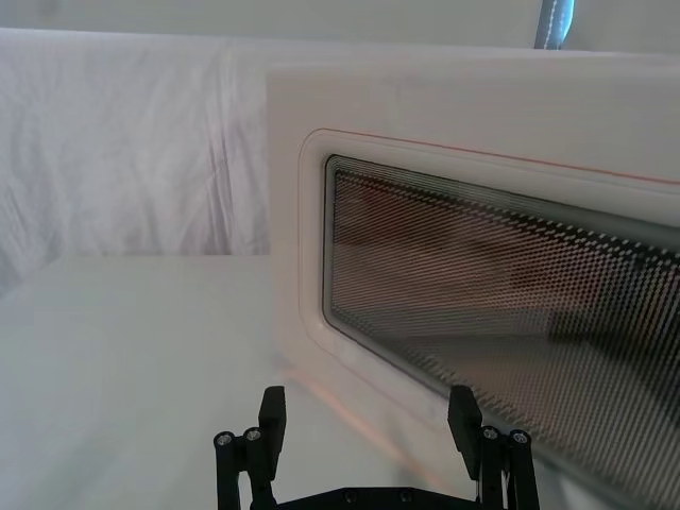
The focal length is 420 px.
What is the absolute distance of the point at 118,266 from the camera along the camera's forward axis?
58.6 centimetres

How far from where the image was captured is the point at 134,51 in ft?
1.912

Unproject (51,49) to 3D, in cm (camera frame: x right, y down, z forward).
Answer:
(-39.9, -28.3, 57.2)

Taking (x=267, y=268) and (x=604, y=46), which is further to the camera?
(x=604, y=46)

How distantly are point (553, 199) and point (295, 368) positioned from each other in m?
0.280

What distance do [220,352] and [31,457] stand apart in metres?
0.160

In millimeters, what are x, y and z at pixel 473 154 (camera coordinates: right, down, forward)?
(55, -43, 179)

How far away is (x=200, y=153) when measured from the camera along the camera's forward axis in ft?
2.081

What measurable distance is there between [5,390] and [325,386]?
272 millimetres

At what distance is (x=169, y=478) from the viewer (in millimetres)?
280

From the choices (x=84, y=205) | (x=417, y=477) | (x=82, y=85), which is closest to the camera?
(x=417, y=477)

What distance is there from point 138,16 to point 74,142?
0.337m

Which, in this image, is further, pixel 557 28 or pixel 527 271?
pixel 557 28

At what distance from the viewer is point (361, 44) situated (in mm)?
618

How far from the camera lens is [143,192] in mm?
646

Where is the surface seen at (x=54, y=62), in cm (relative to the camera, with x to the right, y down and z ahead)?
(-39.8, -26.8, 57.6)

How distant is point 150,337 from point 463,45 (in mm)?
798

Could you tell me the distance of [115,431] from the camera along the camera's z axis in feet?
1.033

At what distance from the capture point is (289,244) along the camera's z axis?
1.034ft

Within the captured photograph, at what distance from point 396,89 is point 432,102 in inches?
0.85

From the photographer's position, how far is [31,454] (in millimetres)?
295

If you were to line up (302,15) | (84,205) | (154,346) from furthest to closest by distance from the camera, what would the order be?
(302,15)
(84,205)
(154,346)
